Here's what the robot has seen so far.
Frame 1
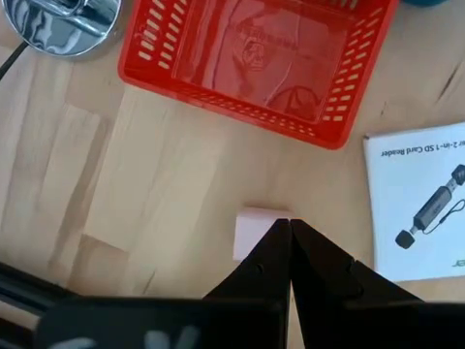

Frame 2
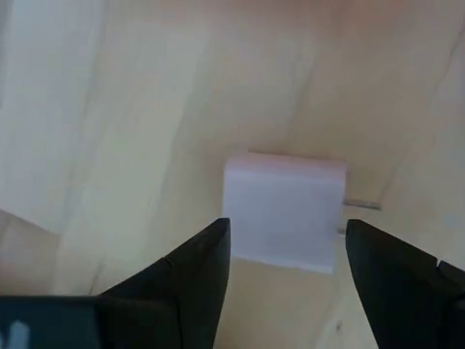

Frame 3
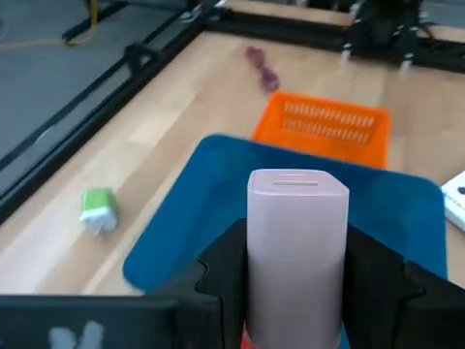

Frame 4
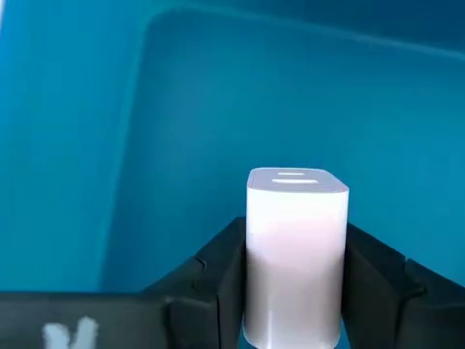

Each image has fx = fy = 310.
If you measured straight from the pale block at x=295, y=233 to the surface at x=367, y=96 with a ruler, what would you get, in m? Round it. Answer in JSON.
{"result_m": 0.09}
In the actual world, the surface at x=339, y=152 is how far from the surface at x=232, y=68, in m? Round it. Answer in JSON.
{"result_m": 0.06}
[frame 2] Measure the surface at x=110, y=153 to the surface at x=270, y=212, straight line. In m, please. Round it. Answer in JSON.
{"result_m": 0.09}
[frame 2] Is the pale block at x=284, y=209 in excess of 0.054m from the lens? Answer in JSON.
{"result": true}
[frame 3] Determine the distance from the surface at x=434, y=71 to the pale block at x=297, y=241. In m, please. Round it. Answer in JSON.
{"result_m": 0.60}
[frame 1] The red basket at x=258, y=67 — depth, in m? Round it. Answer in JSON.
{"result_m": 0.25}
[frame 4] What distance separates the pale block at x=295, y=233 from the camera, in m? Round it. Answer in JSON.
{"result_m": 0.08}
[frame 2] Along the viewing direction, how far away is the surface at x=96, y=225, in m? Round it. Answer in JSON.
{"result_m": 0.17}
